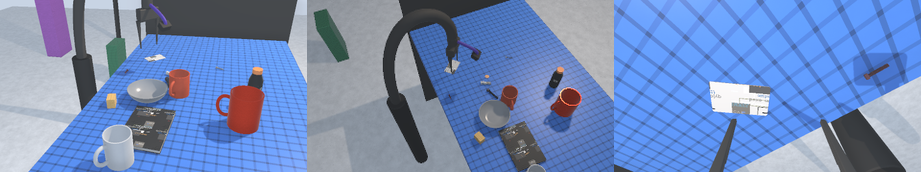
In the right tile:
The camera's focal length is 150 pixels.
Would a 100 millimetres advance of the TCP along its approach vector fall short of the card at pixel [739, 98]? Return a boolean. false
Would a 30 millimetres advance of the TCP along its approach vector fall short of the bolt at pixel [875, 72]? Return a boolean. true
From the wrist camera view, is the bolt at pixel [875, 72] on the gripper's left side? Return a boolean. false
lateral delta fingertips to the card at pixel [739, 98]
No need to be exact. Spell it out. left by fifty-two millimetres
